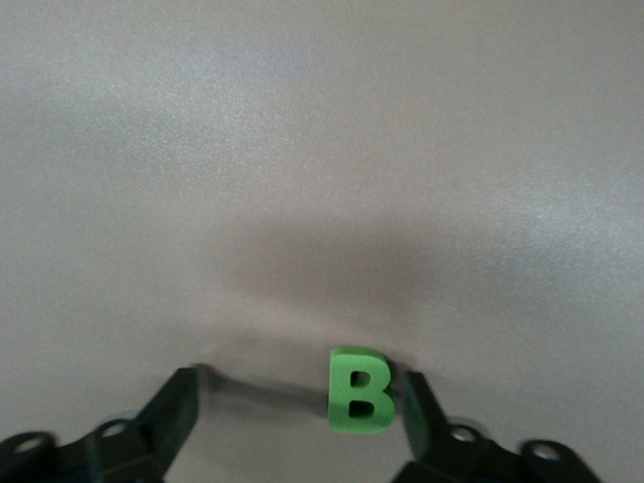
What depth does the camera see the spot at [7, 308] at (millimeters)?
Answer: 148 millimeters
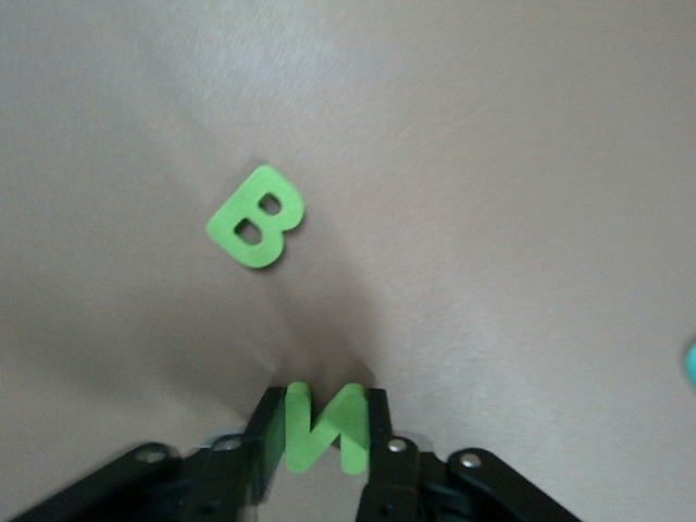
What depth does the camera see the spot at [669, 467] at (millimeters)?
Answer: 177 millimeters
